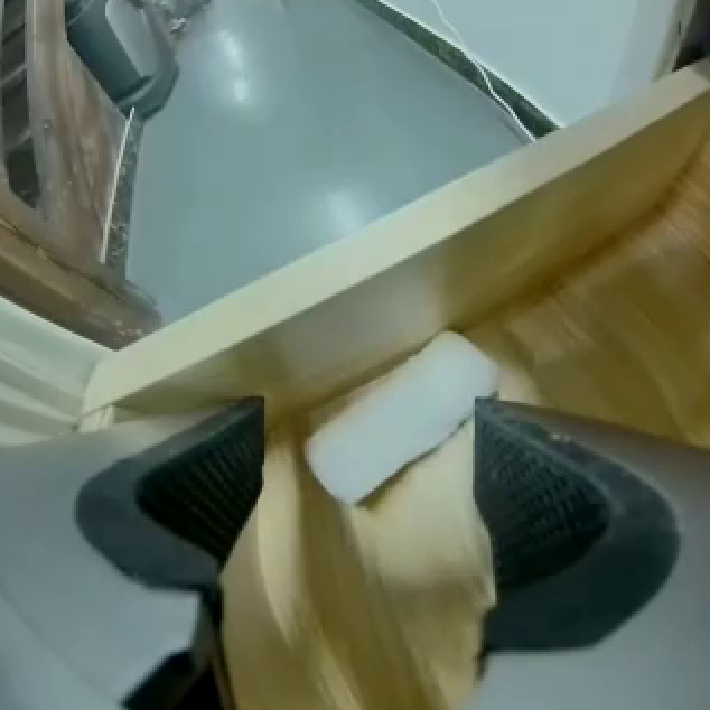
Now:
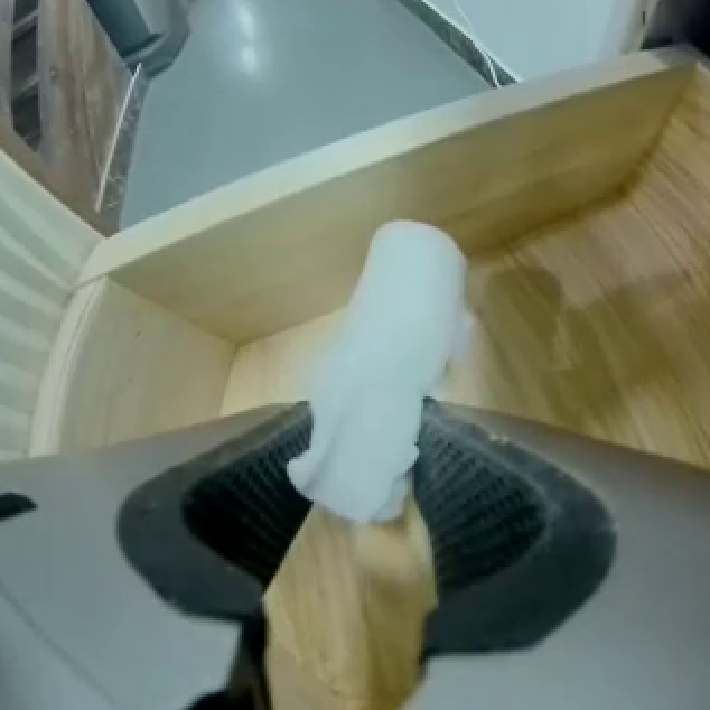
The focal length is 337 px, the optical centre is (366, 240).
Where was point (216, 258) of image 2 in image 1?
[242, 365]
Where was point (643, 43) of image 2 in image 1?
[678, 57]
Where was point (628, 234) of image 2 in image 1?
[667, 256]
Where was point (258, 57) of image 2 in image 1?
[250, 89]
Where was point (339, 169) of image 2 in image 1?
[376, 259]
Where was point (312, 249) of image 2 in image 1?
[348, 337]
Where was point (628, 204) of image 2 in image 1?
[668, 223]
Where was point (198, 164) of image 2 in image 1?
[201, 204]
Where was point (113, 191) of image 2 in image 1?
[116, 239]
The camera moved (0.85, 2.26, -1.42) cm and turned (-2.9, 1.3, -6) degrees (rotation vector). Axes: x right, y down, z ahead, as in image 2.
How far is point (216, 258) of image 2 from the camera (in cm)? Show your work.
Same point in image 1: (242, 365)
Lens distortion: too large to triangulate
Estimated depth ≈ 11.2 cm
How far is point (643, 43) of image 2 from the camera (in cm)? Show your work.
Same point in image 1: (678, 57)
Lens distortion: too large to triangulate
Estimated depth ≈ 11.5 cm
